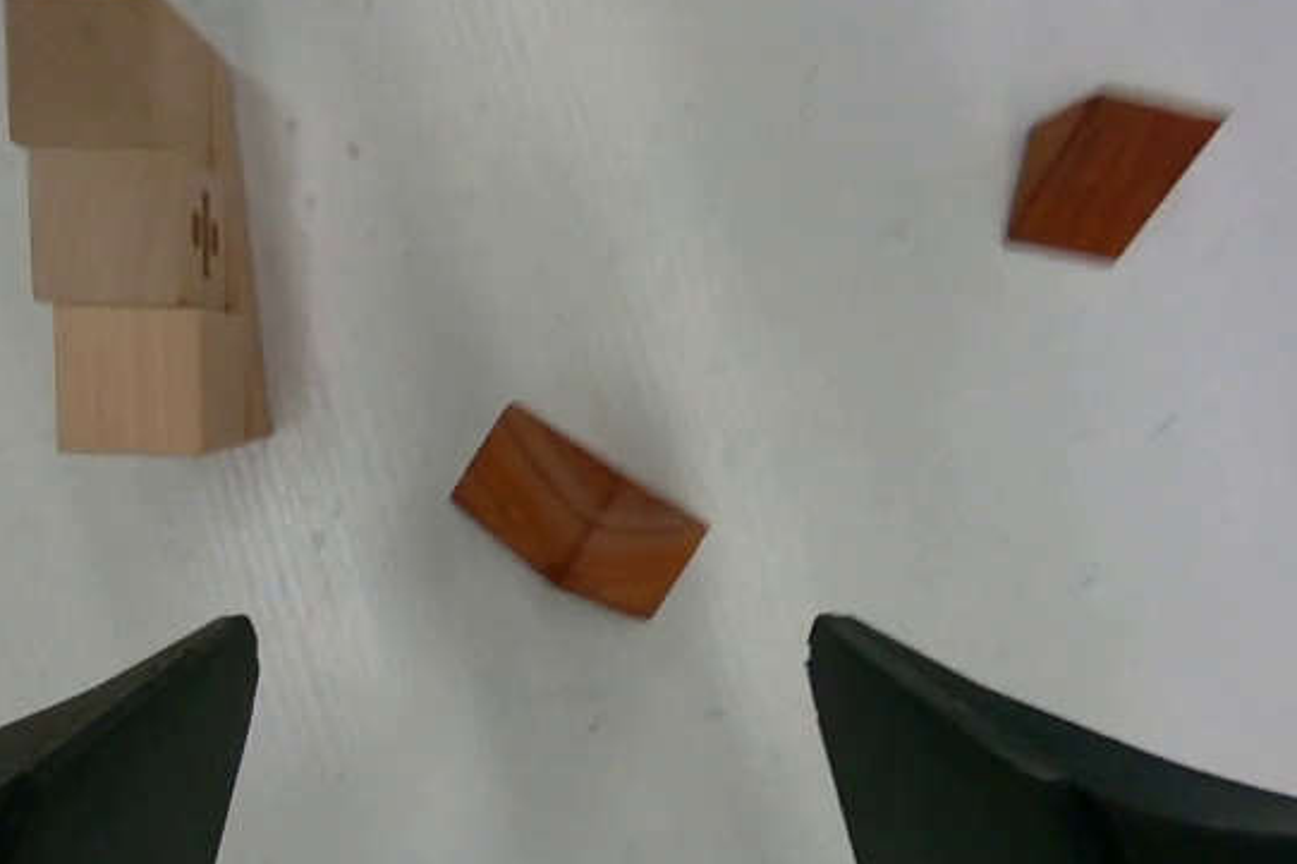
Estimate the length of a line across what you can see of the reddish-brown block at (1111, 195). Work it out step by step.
Real span: about 3.6 cm
Edges: (1098, 258), (1131, 99)
Span in the image = sqrt((1131 - 1098)^2 + (258 - 99)^2) = 162 px
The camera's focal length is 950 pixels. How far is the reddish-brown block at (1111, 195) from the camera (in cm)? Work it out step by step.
Depth = focal length * real span / span in the image = 950 * 3.6 / 162 = 21.1 cm
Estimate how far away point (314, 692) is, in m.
0.235
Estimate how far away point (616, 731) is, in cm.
23.8
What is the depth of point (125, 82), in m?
0.175
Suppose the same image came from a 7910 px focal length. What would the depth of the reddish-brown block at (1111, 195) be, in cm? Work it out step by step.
Depth = focal length * real span / span in the image = 7910 * 3.6 / 162 = 175.8 cm
